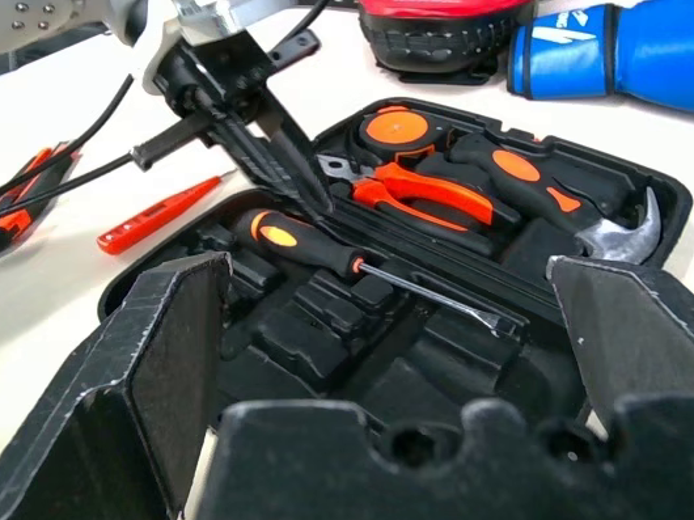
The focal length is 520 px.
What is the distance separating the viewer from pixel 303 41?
0.307 metres

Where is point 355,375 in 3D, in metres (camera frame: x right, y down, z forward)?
(0.004, 0.056, 0.253)

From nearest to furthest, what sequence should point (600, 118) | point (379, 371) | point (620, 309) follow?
point (620, 309) < point (379, 371) < point (600, 118)

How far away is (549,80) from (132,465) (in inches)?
18.02

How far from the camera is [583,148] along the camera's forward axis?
33.9 cm

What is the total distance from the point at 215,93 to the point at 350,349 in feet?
0.480

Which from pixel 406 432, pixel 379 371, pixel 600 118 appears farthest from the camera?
pixel 600 118

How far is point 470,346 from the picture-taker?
0.830 feet

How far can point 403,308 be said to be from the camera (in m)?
0.275

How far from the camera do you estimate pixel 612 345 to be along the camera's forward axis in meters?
0.082

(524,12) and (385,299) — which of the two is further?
(524,12)

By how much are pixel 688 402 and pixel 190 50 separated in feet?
0.843

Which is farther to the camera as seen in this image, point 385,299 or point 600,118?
point 600,118

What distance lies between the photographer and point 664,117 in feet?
1.343

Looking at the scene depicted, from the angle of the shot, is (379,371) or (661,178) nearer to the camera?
(379,371)

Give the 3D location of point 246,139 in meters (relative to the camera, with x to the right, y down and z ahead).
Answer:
(-0.055, -0.066, 0.285)

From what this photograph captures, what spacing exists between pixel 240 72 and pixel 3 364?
0.213 metres

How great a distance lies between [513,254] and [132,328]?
0.252 m

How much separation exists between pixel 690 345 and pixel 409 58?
446mm

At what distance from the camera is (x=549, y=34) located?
437mm

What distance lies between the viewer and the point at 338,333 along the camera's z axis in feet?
0.870

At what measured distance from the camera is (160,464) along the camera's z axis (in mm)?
66

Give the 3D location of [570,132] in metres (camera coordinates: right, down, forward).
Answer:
(0.179, -0.102, 0.408)
